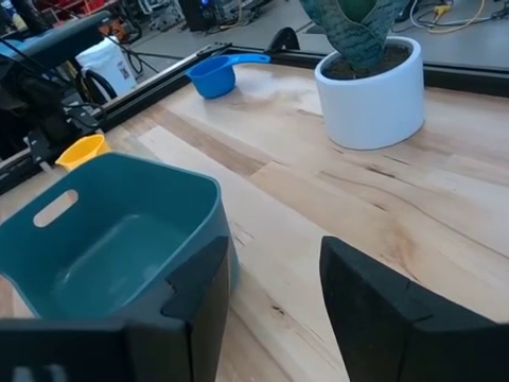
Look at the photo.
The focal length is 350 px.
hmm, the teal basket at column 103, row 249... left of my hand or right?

Compared with the jaws, the teal basket at column 103, row 249 is off to the left.

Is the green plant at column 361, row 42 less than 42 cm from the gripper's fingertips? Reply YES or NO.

YES.

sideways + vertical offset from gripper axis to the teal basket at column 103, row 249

The alignment correction needed for the teal basket at column 103, row 249 in the gripper frame is 15.8 cm left and 12.5 cm down.

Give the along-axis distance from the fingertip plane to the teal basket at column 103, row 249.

For the fingertips to be even with the teal basket at column 103, row 249, the arm must advance 21.9 cm.

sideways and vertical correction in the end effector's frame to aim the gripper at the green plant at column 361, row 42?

The in-plane displacement from the gripper axis to the green plant at column 361, row 42 amounts to 9.4 cm right and 7.4 cm up.

